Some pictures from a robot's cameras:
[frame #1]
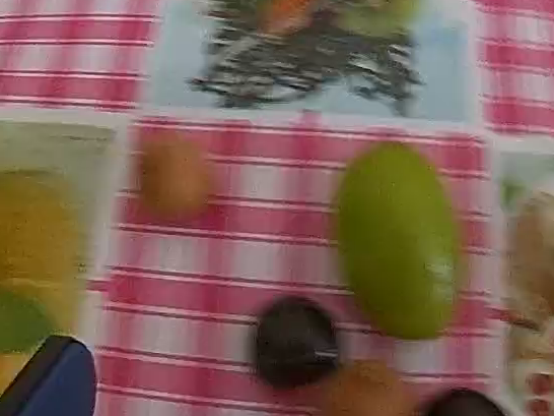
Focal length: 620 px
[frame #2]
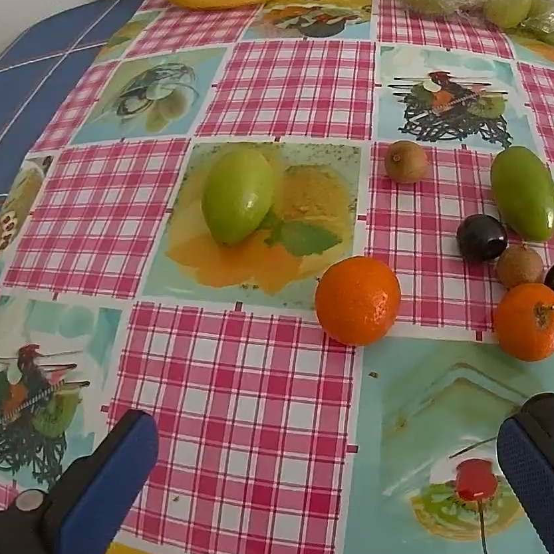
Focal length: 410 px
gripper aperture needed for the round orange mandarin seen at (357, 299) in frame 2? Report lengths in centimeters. approximately 3.6 cm
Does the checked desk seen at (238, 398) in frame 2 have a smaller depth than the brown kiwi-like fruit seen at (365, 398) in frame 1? nope
